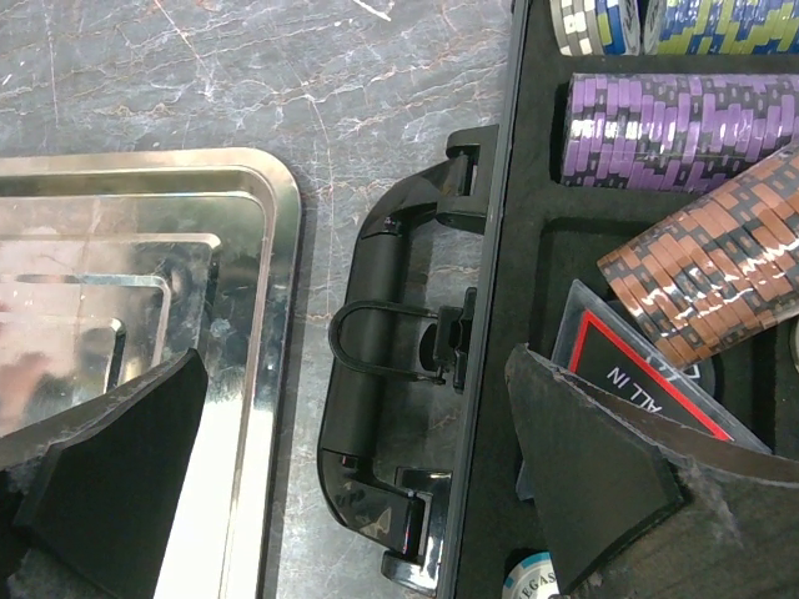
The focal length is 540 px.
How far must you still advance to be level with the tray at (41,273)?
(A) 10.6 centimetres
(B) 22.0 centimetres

A

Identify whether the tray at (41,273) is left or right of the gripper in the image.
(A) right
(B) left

B

